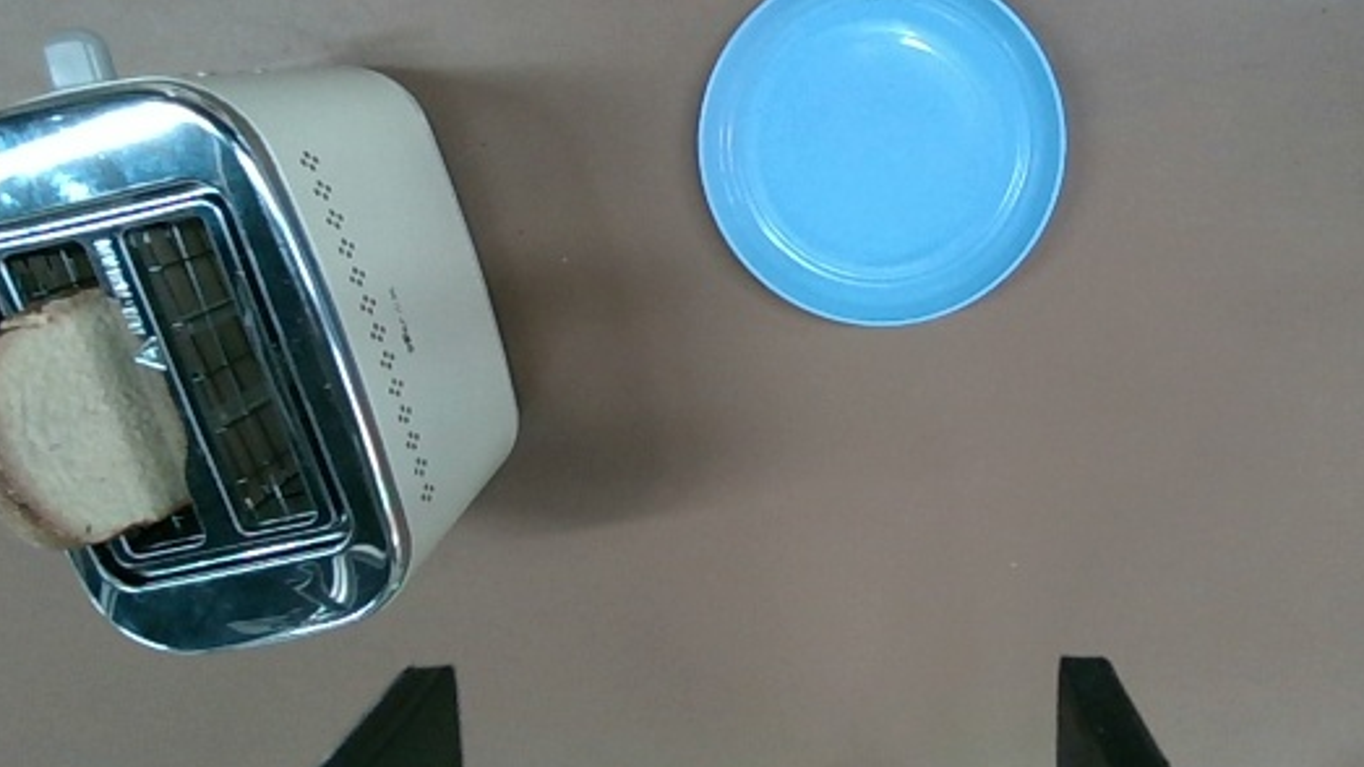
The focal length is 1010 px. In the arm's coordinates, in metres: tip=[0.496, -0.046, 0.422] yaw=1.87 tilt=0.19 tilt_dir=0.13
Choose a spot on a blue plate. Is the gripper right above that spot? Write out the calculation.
Blue plate: at (882, 118)
Spot straight below the gripper: (834, 209)
Offset right in the picture: about 0.028 m
Offset up in the picture: about 0.050 m
Picture right, in the arm's axes = (cos(yaw), sin(yaw)) = (cos(1.87), sin(1.87)) = (-0.295, 0.956)
Picture up, in the arm's axes = (-sin(yaw), cos(yaw)) = (-0.956, -0.295)
Move = offset right * picture right + offset up * picture up = 0.028 * (-0.295, 0.956) + 0.050 * (-0.956, -0.295) = (-0.056, 0.012) m
Goal = tip + move = (0.496, -0.046) + (-0.056, 0.012) = (0.440, -0.034) m
Length of the move = sqrt((-0.056)^2 + 0.012^2) = 0.057 m
Lined up (within 0.02 m)? 0.057 >= 0.02, so no
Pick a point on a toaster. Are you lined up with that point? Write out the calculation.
Toaster: at (267, 217)
Spot straight below the gripper: (834, 209)
Offset right in the picture: about -0.221 m
Offset up in the picture: about 0.032 m
Picture right, in the arm's axes = (cos(yaw), sin(yaw)) = (cos(1.87), sin(1.87)) = (-0.295, 0.956)
Picture up, in the arm's axes = (-sin(yaw), cos(yaw)) = (-0.956, -0.295)
Move = offset right * picture right + offset up * picture up = -0.221 * (-0.295, 0.956) + 0.032 * (-0.956, -0.295) = (0.035, -0.221) m
Goal = tip + move = (0.496, -0.046) + (0.035, -0.221) = (0.531, -0.267) m
Length of the move = sqrt(0.035^2 + (-0.221)^2) = 0.224 m
Lined up (within 0.02 m)? 0.224 >= 0.02, so no
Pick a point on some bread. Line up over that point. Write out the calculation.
Bread: at (87, 444)
Spot straight below the gripper: (834, 209)
Offset right in the picture: about -0.300 m
Offset up in the picture: about -0.057 m
Picture right, in the arm's axes = (cos(yaw), sin(yaw)) = (cos(1.87), sin(1.87)) = (-0.295, 0.956)
Picture up, in the arm's axes = (-sin(yaw), cos(yaw)) = (-0.956, -0.295)
Move = offset right * picture right + offset up * picture up = -0.300 * (-0.295, 0.956) + (-0.057) * (-0.956, -0.295) = (0.143, -0.270) m
Goal = tip + move = (0.496, -0.046) + (0.143, -0.270) = (0.639, -0.316) m
Length of the move = sqrt(0.143^2 + (-0.270)^2) = 0.306 m
Lined up already (within 0.02 m)? 0.306 >= 0.02, so no
